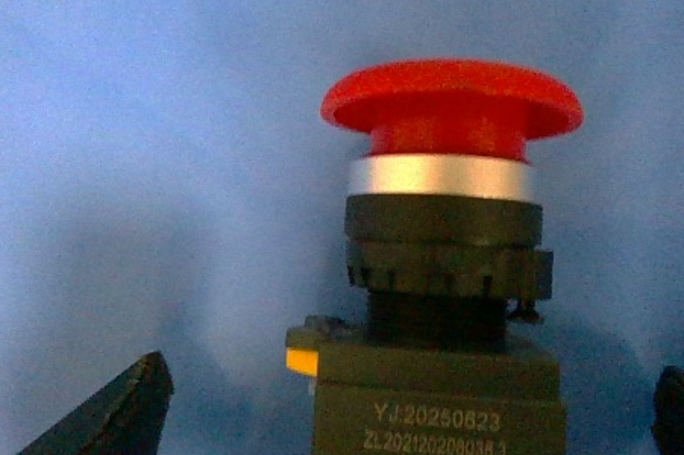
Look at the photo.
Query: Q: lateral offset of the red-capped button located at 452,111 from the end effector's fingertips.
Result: 0.5 cm to the right
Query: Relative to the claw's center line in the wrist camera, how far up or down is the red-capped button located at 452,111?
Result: 4.4 cm up
